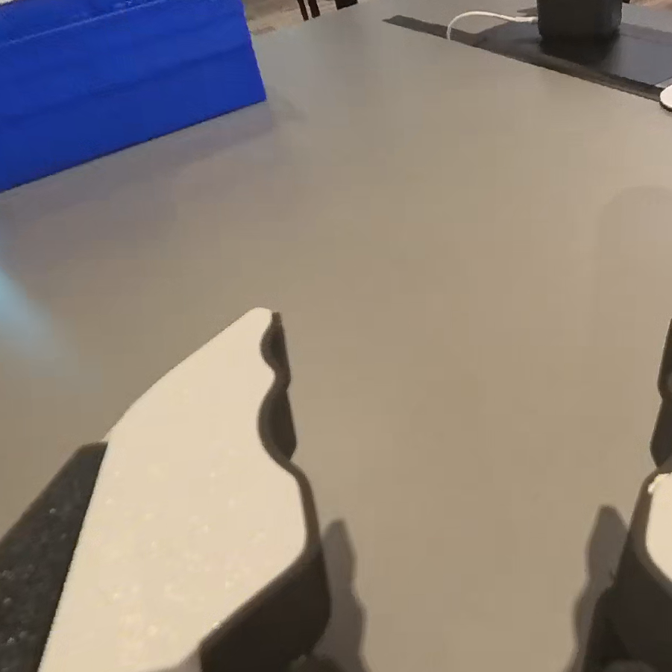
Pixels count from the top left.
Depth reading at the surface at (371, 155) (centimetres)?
The depth is 47.3 centimeters.

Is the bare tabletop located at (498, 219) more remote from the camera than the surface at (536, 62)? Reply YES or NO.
NO

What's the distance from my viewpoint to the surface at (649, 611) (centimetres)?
Its depth is about 6.2 centimeters.

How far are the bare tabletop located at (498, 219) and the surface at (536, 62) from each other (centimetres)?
I'd say 28.1 centimeters.

